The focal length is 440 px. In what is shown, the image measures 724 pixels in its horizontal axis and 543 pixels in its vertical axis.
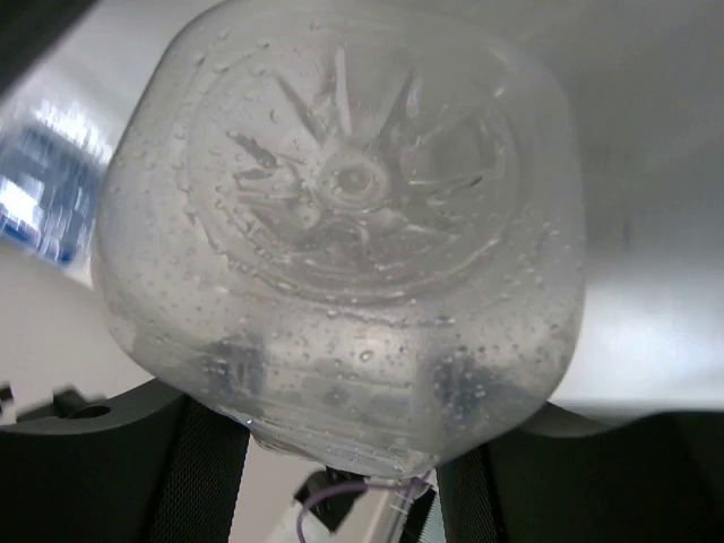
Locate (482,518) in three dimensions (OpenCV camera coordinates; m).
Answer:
(0.021, 0.042, 0.078)

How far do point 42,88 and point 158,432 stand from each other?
21.6 centimetres

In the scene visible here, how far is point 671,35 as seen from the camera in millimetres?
80

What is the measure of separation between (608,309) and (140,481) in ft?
0.502

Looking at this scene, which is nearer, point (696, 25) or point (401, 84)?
point (696, 25)

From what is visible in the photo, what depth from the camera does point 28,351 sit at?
84.3 cm

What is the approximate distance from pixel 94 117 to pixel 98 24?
7.1cm

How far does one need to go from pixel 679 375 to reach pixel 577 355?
0.124ft

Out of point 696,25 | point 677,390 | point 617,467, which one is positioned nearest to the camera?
point 617,467

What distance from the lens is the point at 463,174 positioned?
10.2 cm

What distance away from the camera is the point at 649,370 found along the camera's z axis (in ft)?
0.590

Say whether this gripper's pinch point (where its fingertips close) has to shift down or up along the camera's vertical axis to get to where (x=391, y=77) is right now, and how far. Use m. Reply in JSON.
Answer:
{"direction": "up", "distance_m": 0.063}

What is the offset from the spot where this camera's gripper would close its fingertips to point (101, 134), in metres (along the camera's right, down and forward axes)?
(-0.126, -0.090, 0.073)

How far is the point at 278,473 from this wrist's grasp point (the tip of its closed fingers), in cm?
94.0

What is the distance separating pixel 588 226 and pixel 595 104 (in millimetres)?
42

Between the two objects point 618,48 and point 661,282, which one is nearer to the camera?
point 618,48

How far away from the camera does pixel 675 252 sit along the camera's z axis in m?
0.122

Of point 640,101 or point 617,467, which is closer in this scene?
point 617,467

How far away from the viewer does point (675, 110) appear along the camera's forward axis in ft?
0.295

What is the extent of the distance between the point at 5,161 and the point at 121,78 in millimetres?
154

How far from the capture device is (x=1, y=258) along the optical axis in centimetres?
86.4

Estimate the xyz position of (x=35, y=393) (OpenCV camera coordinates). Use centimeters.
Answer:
(-62.0, 21.8, 83.1)

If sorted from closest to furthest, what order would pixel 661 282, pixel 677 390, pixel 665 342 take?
pixel 661 282 → pixel 665 342 → pixel 677 390

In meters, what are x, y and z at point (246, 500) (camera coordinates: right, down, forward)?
(-0.248, 0.473, 0.937)

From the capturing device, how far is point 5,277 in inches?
33.79

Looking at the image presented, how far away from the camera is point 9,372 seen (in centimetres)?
82.3

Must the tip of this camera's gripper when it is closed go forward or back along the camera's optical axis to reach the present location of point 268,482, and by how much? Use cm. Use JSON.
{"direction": "forward", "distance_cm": 81.3}
